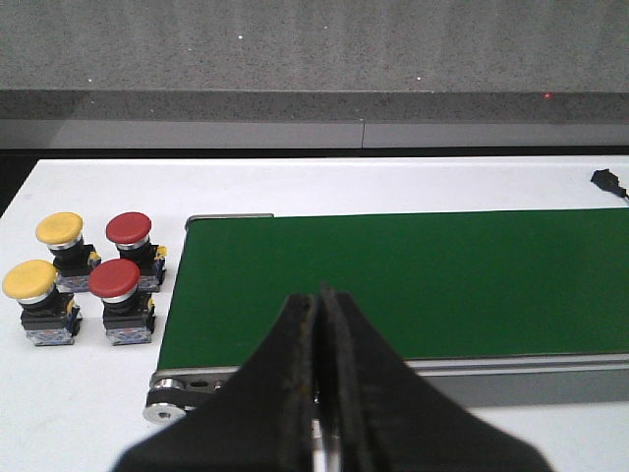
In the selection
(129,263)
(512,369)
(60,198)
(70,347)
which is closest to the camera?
(512,369)

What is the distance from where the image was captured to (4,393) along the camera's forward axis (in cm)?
38.2

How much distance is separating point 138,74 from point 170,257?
0.787 ft

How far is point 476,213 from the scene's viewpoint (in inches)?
17.60

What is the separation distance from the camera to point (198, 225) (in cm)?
43.1

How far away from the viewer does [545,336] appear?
0.35 meters

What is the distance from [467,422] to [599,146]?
682 millimetres

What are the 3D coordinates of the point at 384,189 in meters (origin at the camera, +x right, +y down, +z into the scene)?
(0.084, -0.030, 0.582)

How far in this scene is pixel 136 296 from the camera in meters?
0.40

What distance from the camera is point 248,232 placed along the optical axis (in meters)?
0.43

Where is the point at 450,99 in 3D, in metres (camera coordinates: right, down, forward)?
(0.160, -0.135, 0.572)

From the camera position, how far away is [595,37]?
0.68 metres

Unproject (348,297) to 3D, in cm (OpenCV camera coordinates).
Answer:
(0.8, 2.0, 11.7)

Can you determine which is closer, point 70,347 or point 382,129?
point 70,347

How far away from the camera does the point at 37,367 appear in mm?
401

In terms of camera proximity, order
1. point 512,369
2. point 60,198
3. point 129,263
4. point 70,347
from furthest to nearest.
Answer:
point 60,198 > point 70,347 > point 129,263 > point 512,369

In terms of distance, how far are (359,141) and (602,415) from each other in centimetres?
38.9

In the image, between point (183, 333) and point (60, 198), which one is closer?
point (183, 333)

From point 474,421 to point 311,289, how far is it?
1.054 ft

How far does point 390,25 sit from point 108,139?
42.7 centimetres

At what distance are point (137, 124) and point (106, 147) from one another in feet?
0.20

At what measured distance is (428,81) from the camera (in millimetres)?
581

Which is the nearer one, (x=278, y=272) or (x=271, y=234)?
(x=278, y=272)
